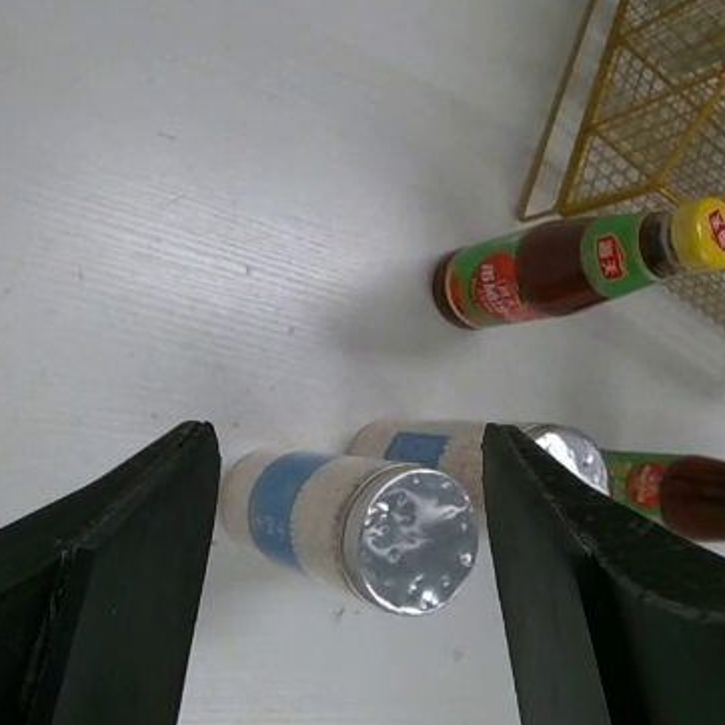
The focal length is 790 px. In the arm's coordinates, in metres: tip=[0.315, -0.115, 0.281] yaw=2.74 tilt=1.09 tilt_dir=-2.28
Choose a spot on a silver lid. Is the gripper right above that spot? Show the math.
Silver lid: at (411, 523)
Going straight down, the gripper lands at: (89, 444)
Error right in the picture: about 0.094 m
Error up in the picture: about -0.031 m
Picture right, in the arm's axes = (cos(yaw), sin(yaw)) = (cos(2.74), sin(2.74)) = (-0.920, 0.391)
Picture up, in the arm's axes = (-sin(yaw), cos(yaw)) = (-0.391, -0.920)
Move = error right * picture right + error up * picture up = 0.094 * (-0.920, 0.391) + (-0.031) * (-0.391, -0.920) = (-0.074, 0.065) m
New position = tip + move = (0.315, -0.115) + (-0.074, 0.065) = (0.241, -0.050) m
Length of the move = sqrt((-0.074)^2 + 0.065^2) = 0.098 m
Lined up (within 0.02 m)? 0.098 >= 0.02, so no
